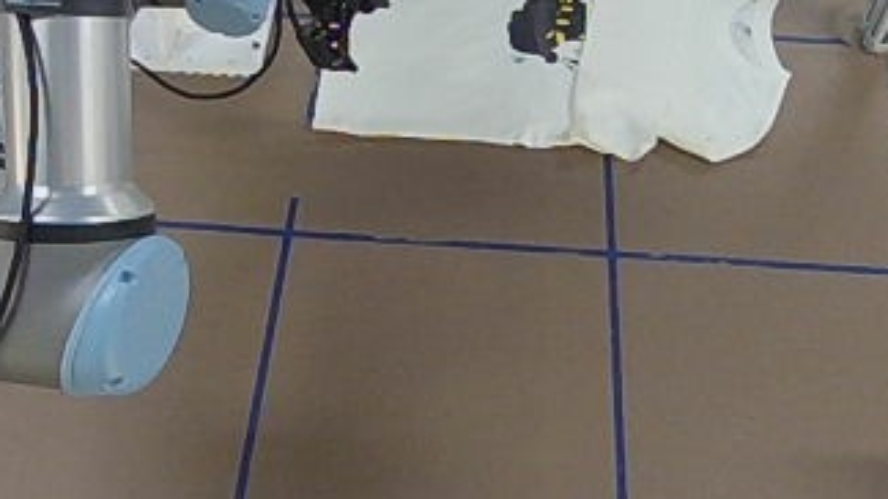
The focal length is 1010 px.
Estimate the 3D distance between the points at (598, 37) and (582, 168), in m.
0.246
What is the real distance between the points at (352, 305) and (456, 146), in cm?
28.1
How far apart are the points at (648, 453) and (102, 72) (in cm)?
69.6
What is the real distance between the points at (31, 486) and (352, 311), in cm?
39.4
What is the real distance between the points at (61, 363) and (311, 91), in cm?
77.9
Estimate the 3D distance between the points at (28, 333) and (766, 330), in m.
0.830
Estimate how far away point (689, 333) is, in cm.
117.6
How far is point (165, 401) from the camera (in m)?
1.117
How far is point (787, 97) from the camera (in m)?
1.389
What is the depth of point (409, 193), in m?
1.288
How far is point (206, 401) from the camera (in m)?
1.117
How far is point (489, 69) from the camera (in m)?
1.417
